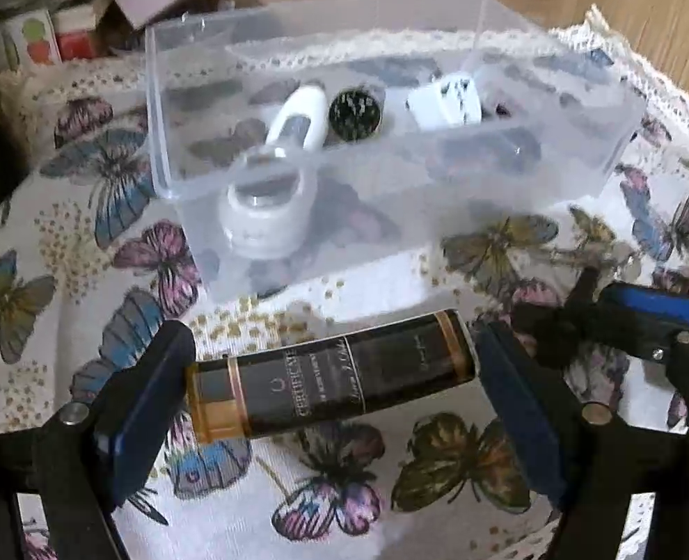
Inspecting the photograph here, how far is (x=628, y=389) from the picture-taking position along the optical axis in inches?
6.55

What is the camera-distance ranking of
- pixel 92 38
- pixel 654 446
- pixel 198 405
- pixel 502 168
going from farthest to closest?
pixel 92 38
pixel 502 168
pixel 198 405
pixel 654 446

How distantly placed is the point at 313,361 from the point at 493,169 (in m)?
0.12

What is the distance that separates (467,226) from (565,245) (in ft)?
0.21

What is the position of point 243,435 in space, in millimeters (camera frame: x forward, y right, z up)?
(102, -25, -40)

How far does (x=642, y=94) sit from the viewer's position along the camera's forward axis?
0.35 meters

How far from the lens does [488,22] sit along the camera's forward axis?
0.27m

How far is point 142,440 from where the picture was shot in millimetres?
79

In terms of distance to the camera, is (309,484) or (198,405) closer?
(198,405)

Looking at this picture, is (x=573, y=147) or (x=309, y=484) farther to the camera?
(x=573, y=147)

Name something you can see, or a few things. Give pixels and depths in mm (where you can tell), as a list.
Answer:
- white adapter (445,101): 230 mm
- clear plastic bin (378,141)
- black disc (354,111): 242 mm

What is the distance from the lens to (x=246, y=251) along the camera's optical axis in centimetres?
16.0

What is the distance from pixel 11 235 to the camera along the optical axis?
0.19 m

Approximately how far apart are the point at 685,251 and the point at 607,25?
1.028ft

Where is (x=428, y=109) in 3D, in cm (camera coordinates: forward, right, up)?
(23.8, 5.1, 10.1)

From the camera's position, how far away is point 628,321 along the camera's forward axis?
5.77 inches

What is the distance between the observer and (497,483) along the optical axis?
144mm

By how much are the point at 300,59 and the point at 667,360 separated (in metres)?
0.32
